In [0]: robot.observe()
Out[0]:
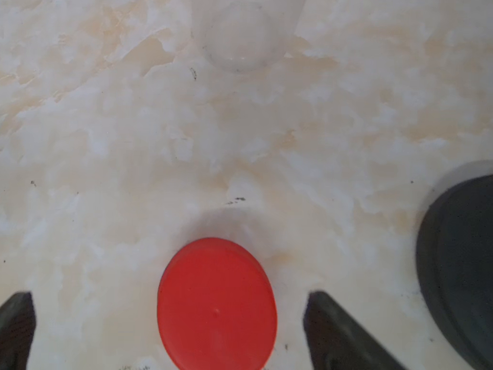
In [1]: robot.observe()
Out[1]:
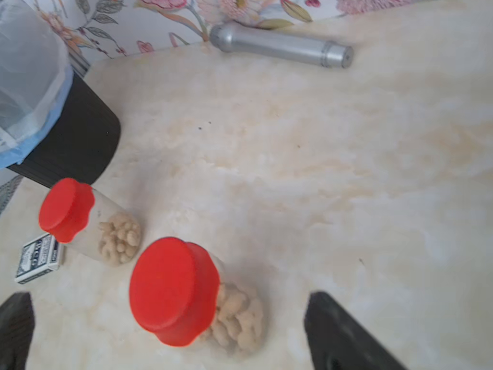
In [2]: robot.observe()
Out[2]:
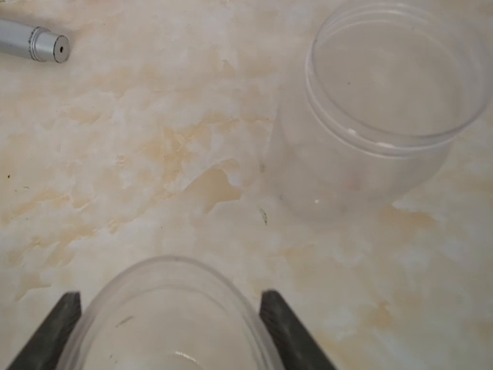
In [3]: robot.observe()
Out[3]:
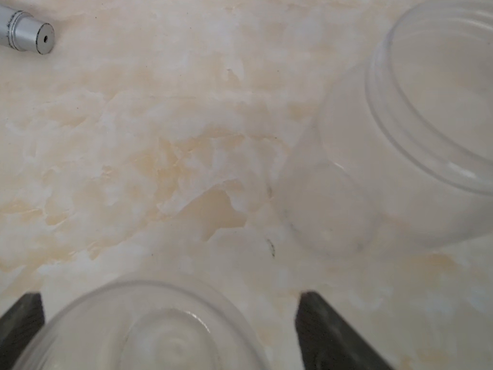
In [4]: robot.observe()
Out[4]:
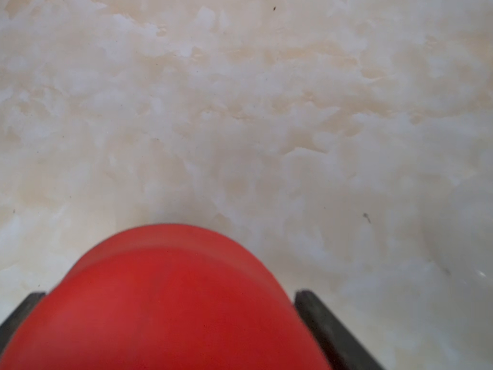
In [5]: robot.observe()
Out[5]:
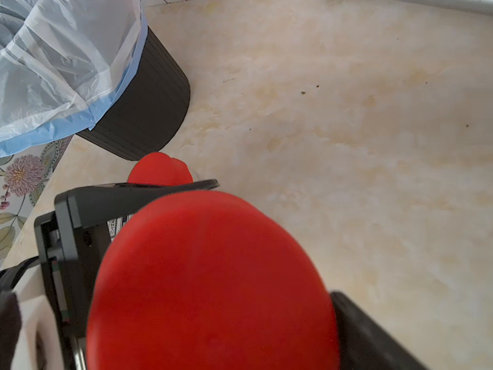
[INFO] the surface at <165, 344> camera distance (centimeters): 8.1
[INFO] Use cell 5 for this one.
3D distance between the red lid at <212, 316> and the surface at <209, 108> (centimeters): 43.9
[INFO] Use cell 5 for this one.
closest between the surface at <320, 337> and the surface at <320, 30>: surface at <320, 337>
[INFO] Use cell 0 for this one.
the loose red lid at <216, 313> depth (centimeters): 18.9
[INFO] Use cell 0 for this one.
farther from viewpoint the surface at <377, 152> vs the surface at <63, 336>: surface at <377, 152>
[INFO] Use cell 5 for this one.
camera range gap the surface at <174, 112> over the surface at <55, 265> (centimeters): 32.5
